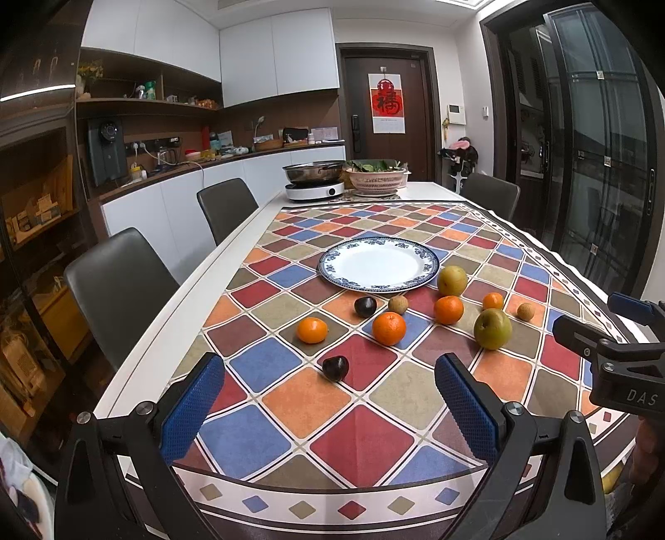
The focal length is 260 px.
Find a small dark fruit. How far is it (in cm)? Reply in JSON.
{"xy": [336, 366], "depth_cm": 24.8}
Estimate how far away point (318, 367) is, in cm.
27.3
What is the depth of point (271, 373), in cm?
26.9
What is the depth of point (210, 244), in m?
1.444
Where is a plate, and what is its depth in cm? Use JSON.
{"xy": [373, 263], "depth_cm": 47.2}
